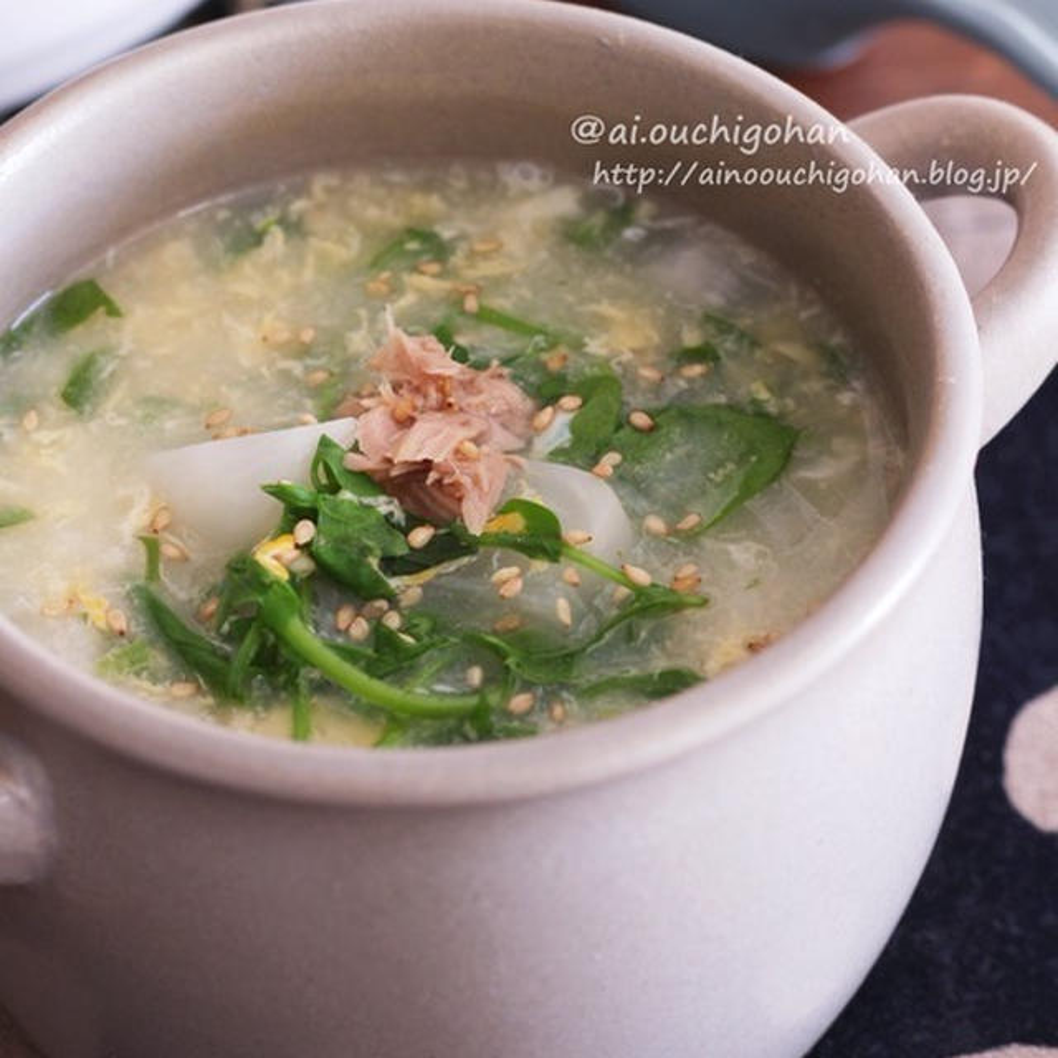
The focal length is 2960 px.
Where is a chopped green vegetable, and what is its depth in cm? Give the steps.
Pixel: (701, 460)
Opposite edges: (614, 478), (795, 442)
Size in the image = √((795 − 614)² + (478 − 442)²) = 185 px
Real size ≈ 2.1 cm
Depth = focal length × real size ÷ size in the image = 2960 × 2.1 ÷ 185 = 33.6 cm
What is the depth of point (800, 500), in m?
0.329
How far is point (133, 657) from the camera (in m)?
0.313
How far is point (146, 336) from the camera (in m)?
0.353
